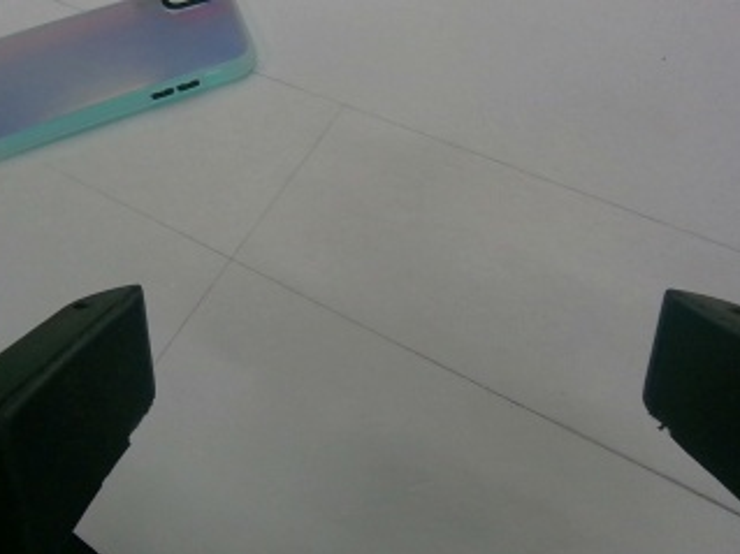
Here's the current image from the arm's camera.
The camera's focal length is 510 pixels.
[INFO] the spot at pixel x=421, y=144 distance from lens: 8.9 inches
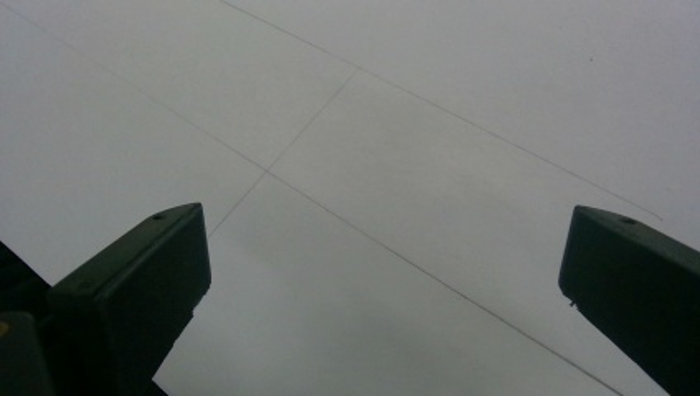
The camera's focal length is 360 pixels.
[INFO] the spot at pixel x=418, y=55 distance from lens: 9.4 inches
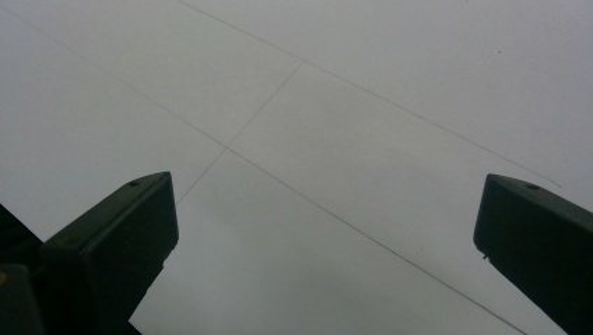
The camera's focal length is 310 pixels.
[INFO] the spot at pixel x=21, y=129 distance from lens: 8.5 inches
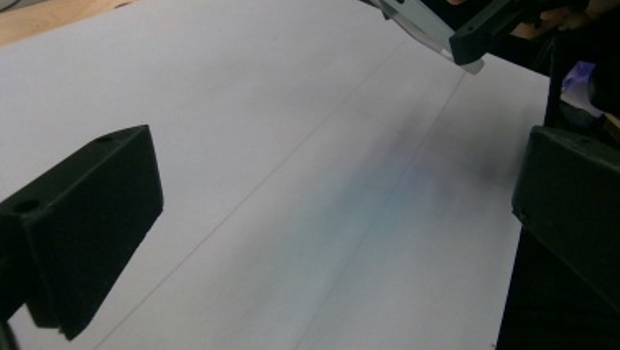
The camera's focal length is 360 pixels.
[INFO] the spot at pixel x=535, y=298 distance from lens: 10.3 inches
